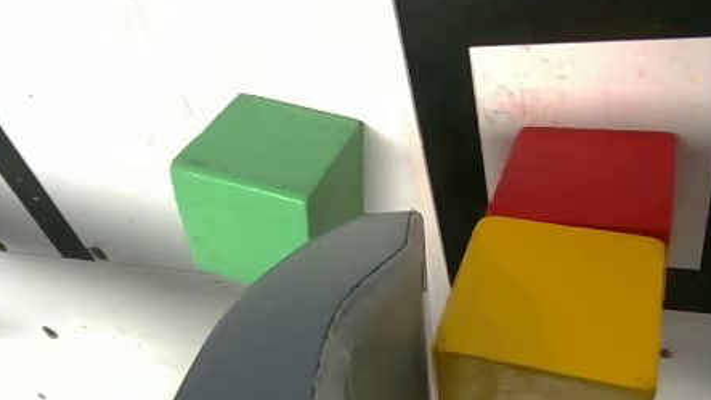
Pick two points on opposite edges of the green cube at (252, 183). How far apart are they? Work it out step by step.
Physical size ≈ 5.7 cm
Opposite edges: (184, 226), (355, 120)
Apparent size = √((355 - 184)² + (226 - 120)²) = 201 px
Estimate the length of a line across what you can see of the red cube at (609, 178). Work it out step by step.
Physical size ≈ 4.0 cm
Opposite edges: (507, 162), (673, 189)
Apparent size = √((673 - 507)² + (189 - 162)²) = 168 px
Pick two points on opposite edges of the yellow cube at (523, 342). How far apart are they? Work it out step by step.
Physical size ≈ 3.9 cm
Opposite edges: (438, 334), (657, 355)
Apparent size = √((657 - 438)² + (355 - 334)²) = 220 px
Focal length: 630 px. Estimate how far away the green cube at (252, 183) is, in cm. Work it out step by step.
Depth = focal length × physical size / apparent size = 630 × 5.7 / 201 = 17.9 cm
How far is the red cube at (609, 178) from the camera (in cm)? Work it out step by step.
Depth = focal length × physical size / apparent size = 630 × 4.0 / 168 = 15.0 cm
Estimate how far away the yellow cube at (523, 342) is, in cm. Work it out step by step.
Depth = focal length × physical size / apparent size = 630 × 3.9 / 220 = 11.2 cm
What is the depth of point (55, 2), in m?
0.19
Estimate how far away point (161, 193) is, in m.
0.24
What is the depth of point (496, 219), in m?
0.14
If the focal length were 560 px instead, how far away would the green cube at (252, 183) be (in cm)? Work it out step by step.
Depth = focal length × physical size / apparent size = 560 × 5.7 / 201 = 15.9 cm
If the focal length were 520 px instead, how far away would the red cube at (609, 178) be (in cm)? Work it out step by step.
Depth = focal length × physical size / apparent size = 520 × 4.0 / 168 = 12.4 cm
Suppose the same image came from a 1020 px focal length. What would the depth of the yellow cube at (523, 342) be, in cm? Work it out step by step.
Depth = focal length × physical size / apparent size = 1020 × 3.9 / 220 = 18.1 cm
